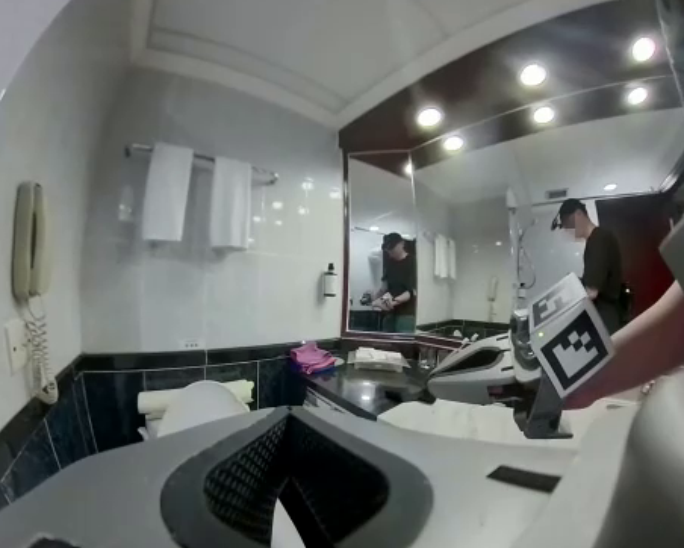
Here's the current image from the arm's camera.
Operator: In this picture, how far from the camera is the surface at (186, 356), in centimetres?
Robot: Its depth is about 68.3 centimetres.
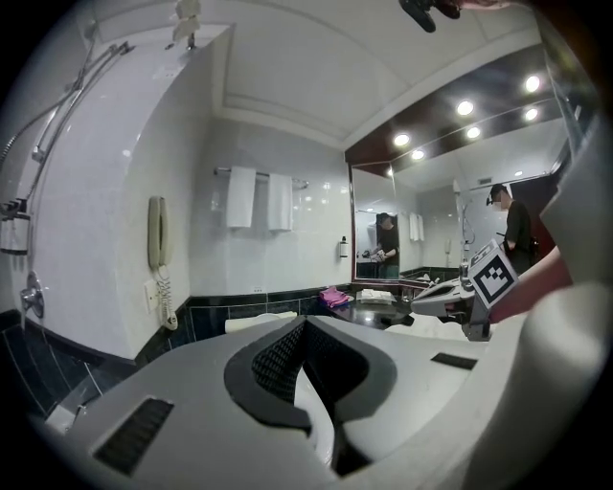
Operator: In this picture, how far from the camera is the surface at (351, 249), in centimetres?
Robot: Its depth is about 117.7 centimetres.
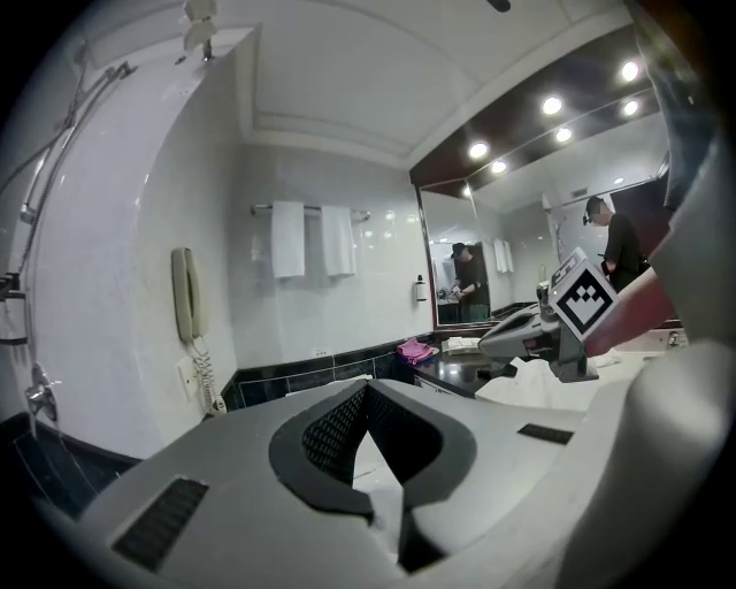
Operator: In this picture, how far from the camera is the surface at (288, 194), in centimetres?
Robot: Its depth is about 78.9 centimetres.
